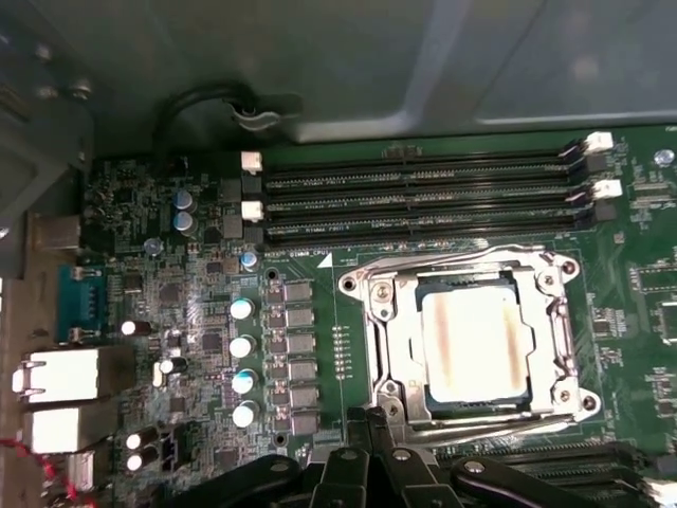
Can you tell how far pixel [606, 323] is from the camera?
Roughly 17.5 cm
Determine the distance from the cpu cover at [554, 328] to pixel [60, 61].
Roughly 19.5 cm
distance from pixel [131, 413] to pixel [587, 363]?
Roughly 18.7 cm
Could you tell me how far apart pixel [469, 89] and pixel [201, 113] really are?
Roughly 10.1 cm
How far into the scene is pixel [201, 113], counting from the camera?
Roughly 15.9 cm
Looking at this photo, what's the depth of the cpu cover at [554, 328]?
Roughly 16.9 cm
